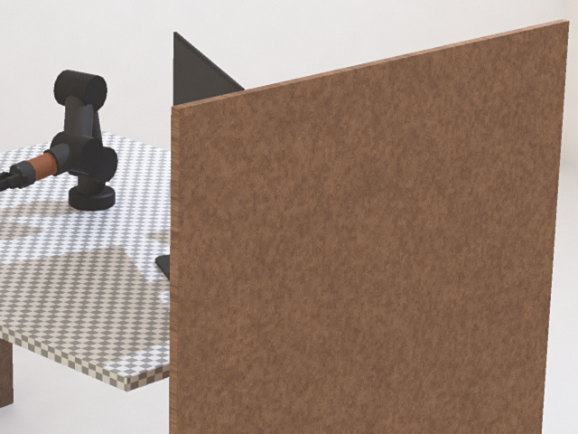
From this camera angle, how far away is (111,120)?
7191 millimetres

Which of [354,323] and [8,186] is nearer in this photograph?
[354,323]

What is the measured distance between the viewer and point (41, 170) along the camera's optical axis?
14.581 feet

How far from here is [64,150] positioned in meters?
4.480

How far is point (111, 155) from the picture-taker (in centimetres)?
466.1

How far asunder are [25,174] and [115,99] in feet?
9.121

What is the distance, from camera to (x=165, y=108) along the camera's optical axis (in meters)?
7.310

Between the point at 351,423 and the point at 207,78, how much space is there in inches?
29.76

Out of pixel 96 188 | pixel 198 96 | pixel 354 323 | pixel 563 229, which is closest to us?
pixel 354 323

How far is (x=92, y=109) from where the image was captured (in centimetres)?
456.6

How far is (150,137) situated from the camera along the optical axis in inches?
287.60

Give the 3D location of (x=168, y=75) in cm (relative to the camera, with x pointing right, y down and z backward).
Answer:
(-43.2, -50.6, -727.9)

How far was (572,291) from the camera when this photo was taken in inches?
273.14

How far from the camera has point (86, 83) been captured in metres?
4.539

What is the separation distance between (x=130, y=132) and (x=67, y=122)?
106.97 inches

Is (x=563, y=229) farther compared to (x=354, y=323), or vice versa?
(x=563, y=229)

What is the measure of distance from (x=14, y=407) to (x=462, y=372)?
6.649 feet

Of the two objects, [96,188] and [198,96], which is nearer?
[198,96]

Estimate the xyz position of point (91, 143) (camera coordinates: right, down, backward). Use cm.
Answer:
(-43.6, -16.3, -449.5)

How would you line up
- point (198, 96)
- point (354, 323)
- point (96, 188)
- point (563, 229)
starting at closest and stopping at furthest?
point (354, 323)
point (198, 96)
point (96, 188)
point (563, 229)

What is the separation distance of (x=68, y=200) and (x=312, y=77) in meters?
1.176

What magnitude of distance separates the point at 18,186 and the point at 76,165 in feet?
0.504

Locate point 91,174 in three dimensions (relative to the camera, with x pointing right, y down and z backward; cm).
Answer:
(-45.0, -9.6, -463.5)
